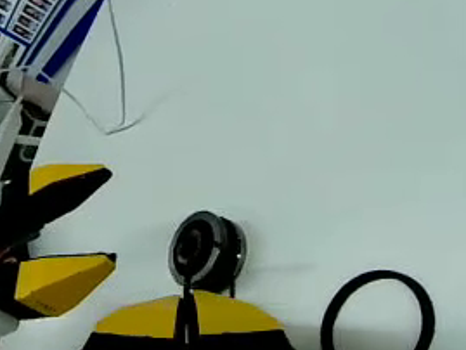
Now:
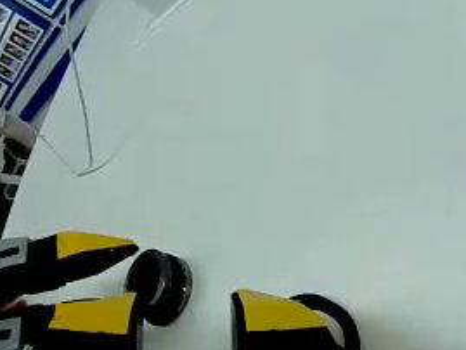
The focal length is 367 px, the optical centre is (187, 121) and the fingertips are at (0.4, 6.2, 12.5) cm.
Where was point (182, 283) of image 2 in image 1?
[237, 248]
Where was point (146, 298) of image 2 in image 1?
[195, 271]
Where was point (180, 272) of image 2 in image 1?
[235, 236]
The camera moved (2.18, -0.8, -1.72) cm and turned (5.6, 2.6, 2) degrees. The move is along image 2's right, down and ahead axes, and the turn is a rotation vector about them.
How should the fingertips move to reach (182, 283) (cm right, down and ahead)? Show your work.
Match in image 1: (237, 248)
Lens distortion: noticeable, but triangulation still works here
Corrected for the turn = (237, 248) rotated by (-5.6, -2.6, -2) degrees = (227, 287)
Shift in x = 227 − 182 = 45 px
Pixels from centre = 227 − 187 = 40 px
Depth = (focal length × move right − pixels from centre × move ahead) ÷ shift = (367 × 2.18 − 40 × (-1.72)) ÷ 45 = (800.06 − (-68.8)) ÷ 45 = 868.86 ÷ 45 = 19.3 cm
Right of the camera ≈ -0.2 cm
Down from the camera ≈ 9.1 cm
From the fingertips = (right, down, depth) − fingertips = (-0.2, 9.1, 19.3) − (0.4, 6.2, 12.5) = (-0.6, 2.9, 6.8) cm
Between the fingers? no
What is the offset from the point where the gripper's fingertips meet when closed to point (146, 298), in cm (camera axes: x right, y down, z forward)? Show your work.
Match in image 1: (195, 271)
Lens distortion: too large to triangulate
Depth ≈ 18.1 cm
Right of the camera ≈ -2.2 cm
Down from the camera ≈ 9.5 cm
From the fingertips = (right, down, depth) − fingertips = (-2.2, 9.5, 18.1) − (0.4, 6.2, 12.5) = (-2.6, 3.3, 5.6) cm
Between the fingers? no
